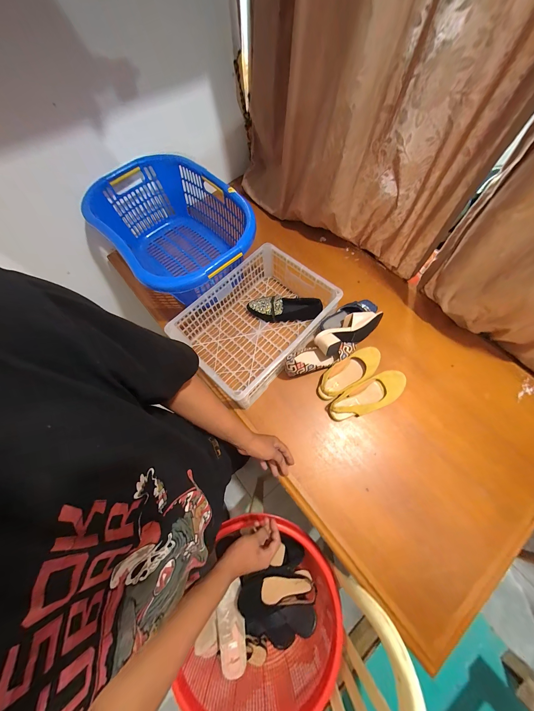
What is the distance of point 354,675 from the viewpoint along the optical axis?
1.910ft

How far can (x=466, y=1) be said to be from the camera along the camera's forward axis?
35.8 cm

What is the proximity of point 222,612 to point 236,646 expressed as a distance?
109 mm

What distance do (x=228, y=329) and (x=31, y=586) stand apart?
71.0 centimetres

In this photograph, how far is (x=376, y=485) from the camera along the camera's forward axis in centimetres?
62.7

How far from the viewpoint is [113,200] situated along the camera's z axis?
86.7 cm

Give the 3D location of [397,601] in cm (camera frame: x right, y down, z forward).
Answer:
(30.0, 56.3, 53.7)

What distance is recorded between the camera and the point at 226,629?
59.4 centimetres

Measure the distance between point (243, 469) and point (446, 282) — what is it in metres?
1.237

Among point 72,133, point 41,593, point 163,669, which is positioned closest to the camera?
point 41,593

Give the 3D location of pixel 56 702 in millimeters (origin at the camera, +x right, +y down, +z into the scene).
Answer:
(-147, 243, 164)

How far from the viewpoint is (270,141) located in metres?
0.826

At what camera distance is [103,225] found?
736 mm

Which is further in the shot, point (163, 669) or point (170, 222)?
point (170, 222)

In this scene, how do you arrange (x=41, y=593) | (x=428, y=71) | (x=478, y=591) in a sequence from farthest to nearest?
(x=478, y=591), (x=428, y=71), (x=41, y=593)

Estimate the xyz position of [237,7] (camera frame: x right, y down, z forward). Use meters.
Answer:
(-0.083, -0.989, 0.667)

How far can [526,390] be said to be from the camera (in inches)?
26.88

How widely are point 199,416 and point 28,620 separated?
1.090 ft

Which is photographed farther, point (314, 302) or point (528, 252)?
point (314, 302)

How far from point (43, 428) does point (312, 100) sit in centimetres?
84.6

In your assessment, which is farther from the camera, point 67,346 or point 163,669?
point 163,669

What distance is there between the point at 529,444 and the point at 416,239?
64.6 centimetres

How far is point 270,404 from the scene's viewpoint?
72.3cm
